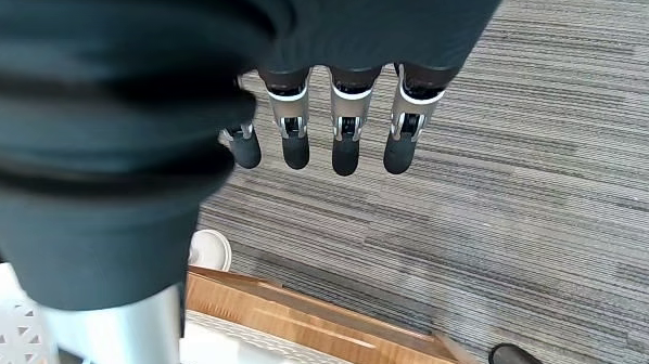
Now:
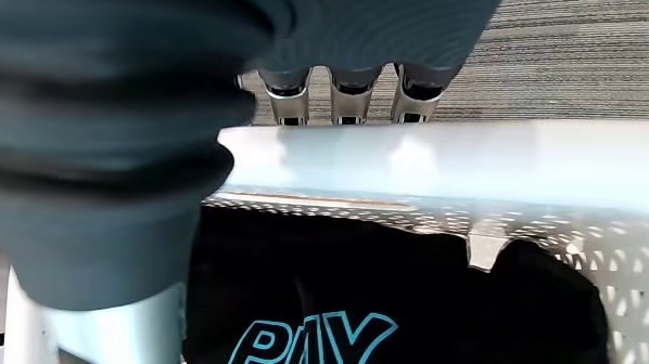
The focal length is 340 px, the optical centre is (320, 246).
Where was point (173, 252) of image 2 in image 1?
on the gripper
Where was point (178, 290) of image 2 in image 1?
on the gripper
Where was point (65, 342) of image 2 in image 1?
on the gripper
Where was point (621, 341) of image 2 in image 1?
out of view
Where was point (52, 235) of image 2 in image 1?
on the gripper
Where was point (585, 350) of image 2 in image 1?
out of view
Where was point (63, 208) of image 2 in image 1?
on the gripper
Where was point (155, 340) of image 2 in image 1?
on the gripper
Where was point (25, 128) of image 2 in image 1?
on the gripper
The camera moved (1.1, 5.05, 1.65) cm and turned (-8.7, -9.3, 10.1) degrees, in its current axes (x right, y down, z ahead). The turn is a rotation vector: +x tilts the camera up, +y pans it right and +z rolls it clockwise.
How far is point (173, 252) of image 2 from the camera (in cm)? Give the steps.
In image 1: it moves with the camera, so can't triangulate
Depth by eye ≈ 6.3 cm
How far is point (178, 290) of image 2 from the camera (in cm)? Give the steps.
In image 1: it moves with the camera, so can't triangulate
Depth by eye ≈ 7.2 cm
